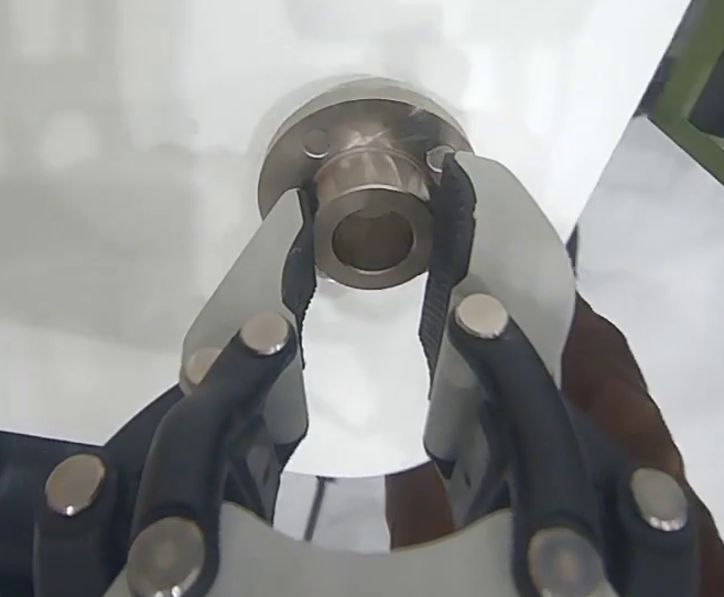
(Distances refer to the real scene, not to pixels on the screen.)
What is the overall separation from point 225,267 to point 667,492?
0.130 m

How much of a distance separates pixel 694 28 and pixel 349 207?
689mm

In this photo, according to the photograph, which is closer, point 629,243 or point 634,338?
point 629,243

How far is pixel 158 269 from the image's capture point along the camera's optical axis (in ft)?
0.545

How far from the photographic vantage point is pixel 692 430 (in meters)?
1.301

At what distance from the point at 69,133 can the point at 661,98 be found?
0.719 m

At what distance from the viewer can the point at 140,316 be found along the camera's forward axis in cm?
18.0

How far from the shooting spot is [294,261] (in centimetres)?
10.6

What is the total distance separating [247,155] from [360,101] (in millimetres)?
38

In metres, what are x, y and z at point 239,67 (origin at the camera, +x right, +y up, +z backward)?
(-0.031, 0.056, -0.123)

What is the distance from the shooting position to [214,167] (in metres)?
0.142

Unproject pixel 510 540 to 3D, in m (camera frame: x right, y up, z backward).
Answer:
(0.017, -0.028, -0.066)

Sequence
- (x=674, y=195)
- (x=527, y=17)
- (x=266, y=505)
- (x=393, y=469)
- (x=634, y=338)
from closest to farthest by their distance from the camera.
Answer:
(x=266, y=505)
(x=527, y=17)
(x=393, y=469)
(x=674, y=195)
(x=634, y=338)

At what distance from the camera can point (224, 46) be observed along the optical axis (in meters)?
0.119

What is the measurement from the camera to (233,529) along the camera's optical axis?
2.69 inches

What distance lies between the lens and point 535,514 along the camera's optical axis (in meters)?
0.066

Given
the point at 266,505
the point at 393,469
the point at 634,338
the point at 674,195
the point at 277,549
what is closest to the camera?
the point at 277,549

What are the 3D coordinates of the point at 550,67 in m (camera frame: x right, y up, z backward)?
(0.045, 0.055, -0.120)

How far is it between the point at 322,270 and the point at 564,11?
0.084 m

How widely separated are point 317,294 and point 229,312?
0.248ft

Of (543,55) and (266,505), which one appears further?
(543,55)

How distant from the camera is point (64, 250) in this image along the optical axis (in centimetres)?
16.3

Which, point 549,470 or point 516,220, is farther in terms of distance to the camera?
point 516,220
